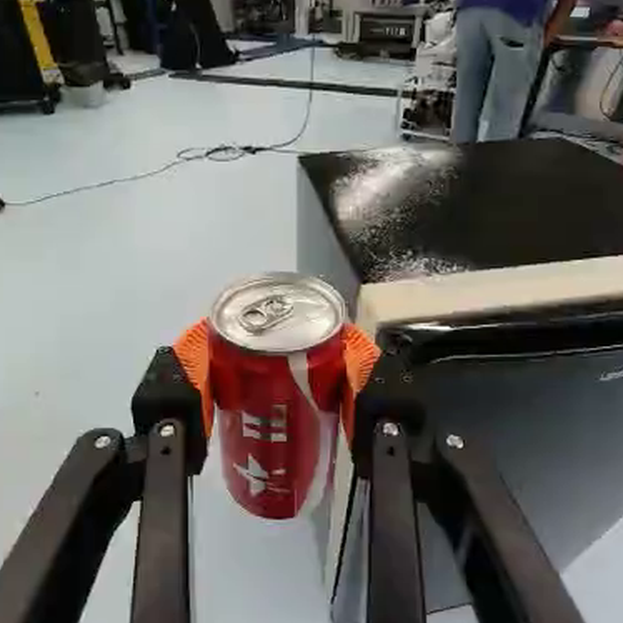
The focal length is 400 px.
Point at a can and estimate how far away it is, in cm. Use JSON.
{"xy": [275, 342], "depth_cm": 15.4}
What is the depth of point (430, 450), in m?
0.126
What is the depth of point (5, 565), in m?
0.088
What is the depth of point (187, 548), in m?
0.095
